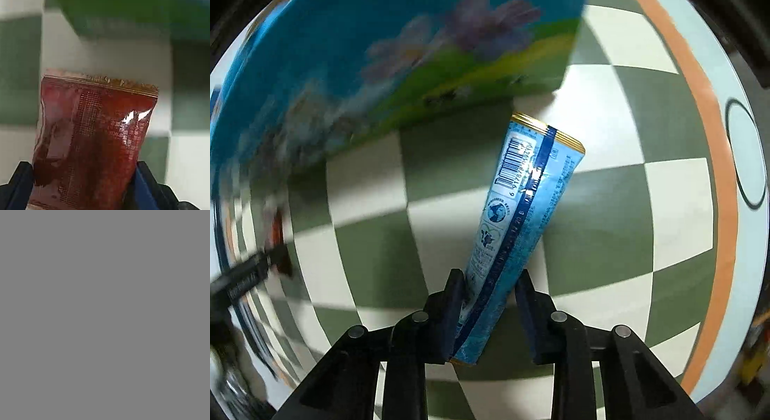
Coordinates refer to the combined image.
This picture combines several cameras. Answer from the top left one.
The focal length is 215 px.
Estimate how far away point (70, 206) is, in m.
0.104
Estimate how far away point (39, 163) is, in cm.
10.7
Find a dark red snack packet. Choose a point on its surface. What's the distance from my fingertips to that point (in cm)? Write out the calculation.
Where the fingertips would meet: at (81, 164), depth ≈ 13.1 cm
Dark red snack packet: at (93, 147), depth ≈ 10.2 cm
Forward = object depth − fingertip depth = 10.2 − 13.1 = -2.9 cm
Right of the fingertips ≈ 0.6 cm
Down from the fingertips ≈ -1.6 cm
Distance = √(forward² + right² + down²) = √((-2.9)² + 0.6² + (-1.6)²) = 3.4 cm
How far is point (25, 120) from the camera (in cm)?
13.2
